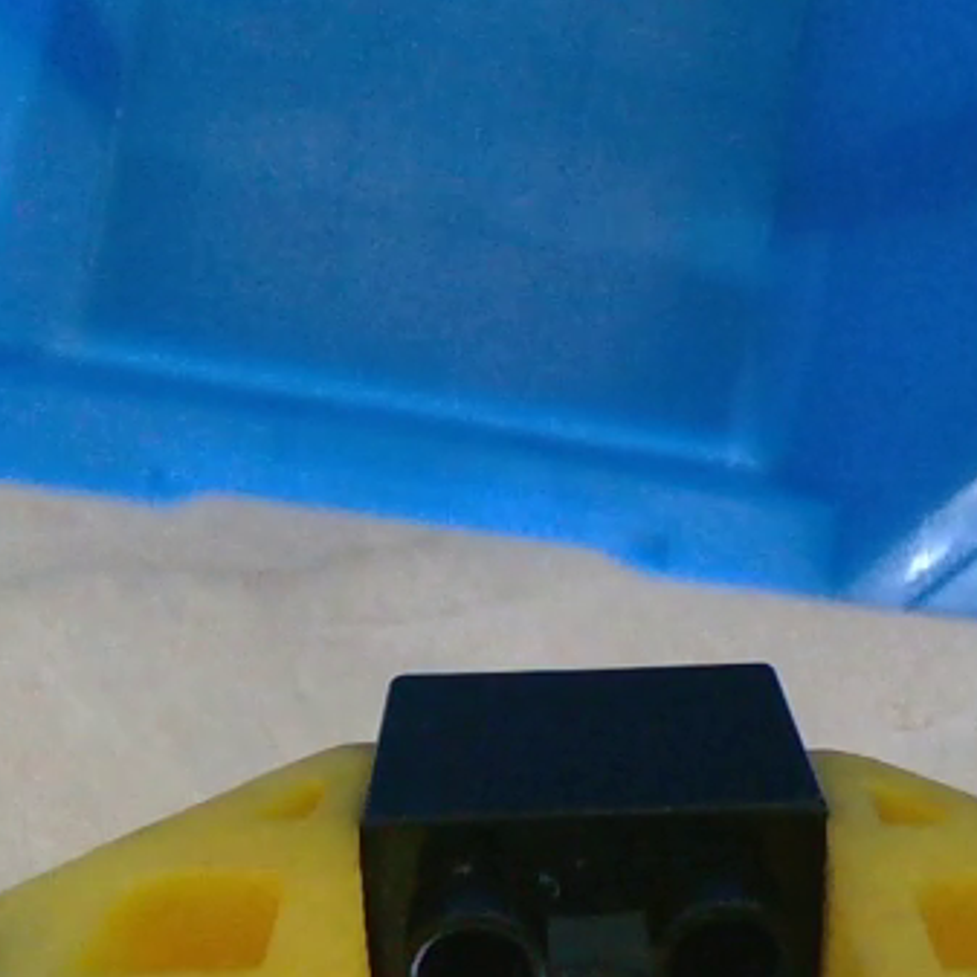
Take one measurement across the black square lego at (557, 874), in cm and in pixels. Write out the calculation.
Physical span ≈ 2.9 cm
Edges: (363, 874), (821, 874)
Apparent span = 821 − 363 = 458 px
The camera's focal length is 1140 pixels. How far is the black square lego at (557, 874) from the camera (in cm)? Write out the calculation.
Distance = focal length × physical span ÷ apparent span = 1140 × 2.9 ÷ 458 = 7.2 cm
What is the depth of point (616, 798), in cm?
7.4
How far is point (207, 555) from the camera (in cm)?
21.1
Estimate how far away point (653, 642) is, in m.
0.228
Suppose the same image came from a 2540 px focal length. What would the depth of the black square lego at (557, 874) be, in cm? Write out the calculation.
Distance = focal length × physical span ÷ apparent span = 2540 × 2.9 ÷ 458 = 16.1 cm
